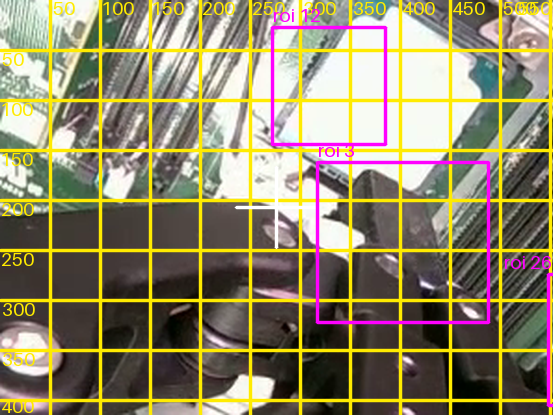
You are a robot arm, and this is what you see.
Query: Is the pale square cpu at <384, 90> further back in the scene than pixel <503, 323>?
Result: no
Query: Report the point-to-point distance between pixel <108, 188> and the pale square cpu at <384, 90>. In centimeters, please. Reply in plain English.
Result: distance from pixel <108, 188> to the pale square cpu at <384, 90> is roughly 8.8 centimetres
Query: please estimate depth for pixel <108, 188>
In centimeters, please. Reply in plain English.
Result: The distance between the camera and pixel <108, 188> comes out to 23.0 centimetres.
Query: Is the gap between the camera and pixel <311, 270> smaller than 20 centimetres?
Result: yes
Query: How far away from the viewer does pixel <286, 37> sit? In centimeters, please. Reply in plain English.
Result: The camera sees pixel <286, 37> at a depth of 21.6 centimetres.
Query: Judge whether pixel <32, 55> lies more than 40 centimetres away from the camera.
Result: no
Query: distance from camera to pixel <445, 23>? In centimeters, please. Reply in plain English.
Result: Pixel <445, 23> is at a depth of 20.3 centimetres.
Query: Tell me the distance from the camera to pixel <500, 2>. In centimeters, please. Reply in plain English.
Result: Seen from the camera, pixel <500, 2> lies at a depth of 19.8 centimetres.
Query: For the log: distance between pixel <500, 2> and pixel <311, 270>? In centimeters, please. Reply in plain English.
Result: Between pixel <500, 2> and pixel <311, 270>, the distance is 11.5 centimetres.
